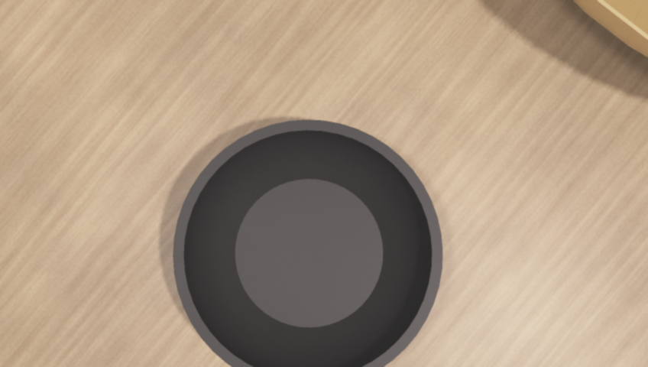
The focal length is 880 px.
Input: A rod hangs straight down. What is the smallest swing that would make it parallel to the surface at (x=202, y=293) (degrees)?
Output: 24
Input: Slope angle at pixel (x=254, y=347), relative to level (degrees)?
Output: 59
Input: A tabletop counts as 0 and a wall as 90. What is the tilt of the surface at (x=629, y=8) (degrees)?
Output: 41
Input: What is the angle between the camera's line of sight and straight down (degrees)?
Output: 4
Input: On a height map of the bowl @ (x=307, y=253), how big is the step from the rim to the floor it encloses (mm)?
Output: 23
